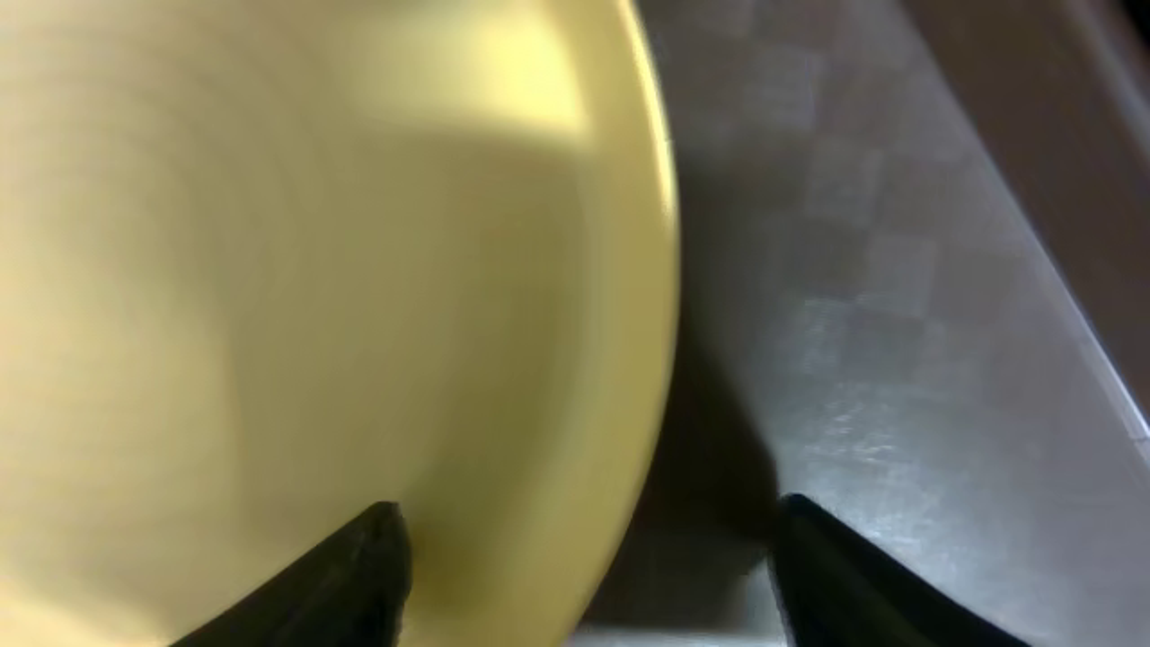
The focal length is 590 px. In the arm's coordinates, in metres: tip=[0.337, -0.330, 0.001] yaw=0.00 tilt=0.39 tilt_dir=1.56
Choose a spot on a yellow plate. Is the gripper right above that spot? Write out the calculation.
Yellow plate: at (342, 272)
Where the gripper would land: (573, 531)
Error right in the image ≈ -0.038 m
Error up in the image ≈ 0.042 m
Image right, in the arm's axes = (cos(yaw), sin(yaw)) = (cos(0.00), sin(0.00)) = (1.000, 0.000)
Image up, in the arm's axes = (-sin(yaw), cos(yaw)) = (0.000, 1.000)
Move = error right * image right + error up * image up = -0.038 * (1.000, 0.000) + 0.042 * (0.000, 1.000) = (-0.038, 0.042) m
Goal = tip + move = (0.337, -0.330) + (-0.038, 0.042) = (0.299, -0.288) m
Length of the move = sqrt((-0.038)^2 + 0.042^2) = 0.057 m
Lined up (within 0.02 m)? 0.057 >= 0.02, so no
